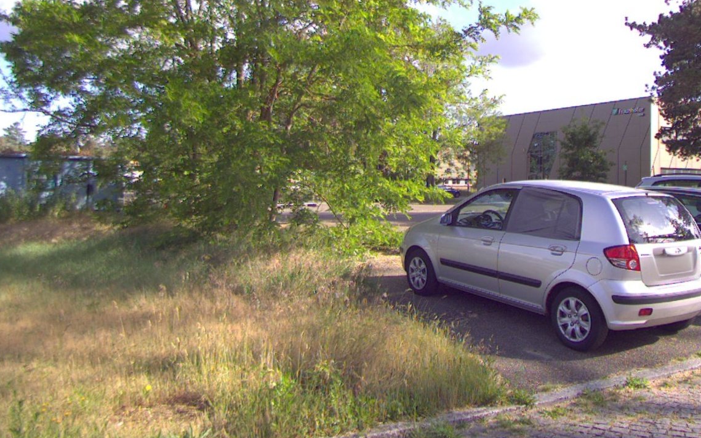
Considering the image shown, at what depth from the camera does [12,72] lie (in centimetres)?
973

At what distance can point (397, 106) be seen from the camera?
6836mm

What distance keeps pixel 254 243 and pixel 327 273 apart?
1.79m

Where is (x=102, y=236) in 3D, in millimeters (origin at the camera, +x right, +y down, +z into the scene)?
(-3889, 249, 9914)

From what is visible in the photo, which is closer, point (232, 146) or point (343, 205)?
point (232, 146)

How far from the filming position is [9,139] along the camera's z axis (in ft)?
52.5

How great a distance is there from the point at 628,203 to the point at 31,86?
1025 cm

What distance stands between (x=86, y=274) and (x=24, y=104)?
554cm

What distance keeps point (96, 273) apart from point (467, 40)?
636 cm

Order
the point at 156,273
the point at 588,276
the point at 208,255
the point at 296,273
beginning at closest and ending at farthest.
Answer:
the point at 588,276, the point at 296,273, the point at 156,273, the point at 208,255

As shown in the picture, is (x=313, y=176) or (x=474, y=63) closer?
(x=313, y=176)

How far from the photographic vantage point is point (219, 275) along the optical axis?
8101 mm

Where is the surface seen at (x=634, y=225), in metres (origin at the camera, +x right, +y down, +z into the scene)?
(2.89, 0.07, 5.98)

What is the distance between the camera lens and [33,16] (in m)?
7.97

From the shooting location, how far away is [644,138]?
58998 millimetres

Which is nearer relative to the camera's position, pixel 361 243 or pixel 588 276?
pixel 588 276

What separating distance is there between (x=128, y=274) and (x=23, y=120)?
5.62m

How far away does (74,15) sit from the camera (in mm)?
10242

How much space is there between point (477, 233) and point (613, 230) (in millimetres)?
1620

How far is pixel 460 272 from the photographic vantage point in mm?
6920

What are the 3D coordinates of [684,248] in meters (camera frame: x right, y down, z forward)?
(3.17, 0.27, 5.57)

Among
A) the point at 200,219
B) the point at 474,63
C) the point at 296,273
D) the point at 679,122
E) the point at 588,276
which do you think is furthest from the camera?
the point at 679,122

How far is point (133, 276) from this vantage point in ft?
25.9
